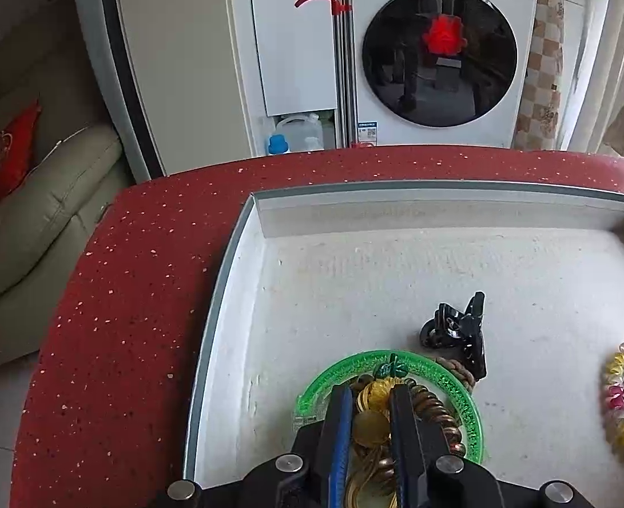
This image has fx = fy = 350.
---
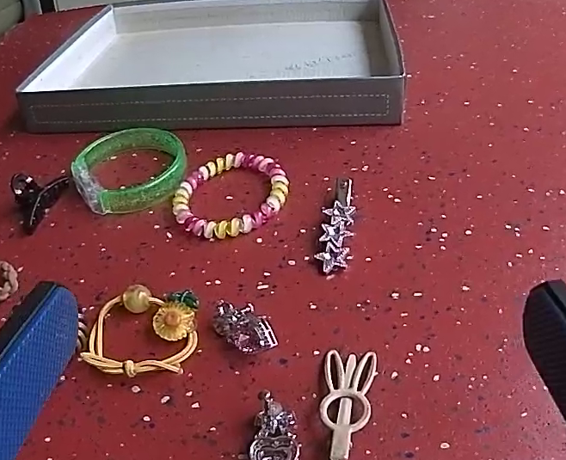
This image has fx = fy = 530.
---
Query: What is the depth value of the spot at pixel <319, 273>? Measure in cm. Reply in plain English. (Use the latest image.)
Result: The spot at pixel <319, 273> has a depth from the camera of 25.4 centimeters.
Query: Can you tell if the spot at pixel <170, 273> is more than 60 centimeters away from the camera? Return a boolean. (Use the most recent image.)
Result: False
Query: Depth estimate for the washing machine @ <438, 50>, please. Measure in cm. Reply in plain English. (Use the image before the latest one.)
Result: Looking through the camera, the washing machine @ <438, 50> is about 89.5 centimeters away.
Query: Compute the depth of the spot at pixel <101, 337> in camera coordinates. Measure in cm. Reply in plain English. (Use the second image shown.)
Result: Looking through the camera, the spot at pixel <101, 337> is about 23.0 centimeters away.
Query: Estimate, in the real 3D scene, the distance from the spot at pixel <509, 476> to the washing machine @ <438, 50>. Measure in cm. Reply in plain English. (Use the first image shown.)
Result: The estimated distance from the washing machine @ <438, 50> to the spot at pixel <509, 476> is 110.3 centimeters.
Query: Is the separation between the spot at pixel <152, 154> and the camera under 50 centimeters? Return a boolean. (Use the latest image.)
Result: True
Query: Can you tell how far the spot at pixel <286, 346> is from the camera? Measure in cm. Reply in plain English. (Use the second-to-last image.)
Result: The spot at pixel <286, 346> appears at a camera distance of 16.8 centimeters.
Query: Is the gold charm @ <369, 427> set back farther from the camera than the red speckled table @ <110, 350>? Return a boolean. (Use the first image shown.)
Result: False
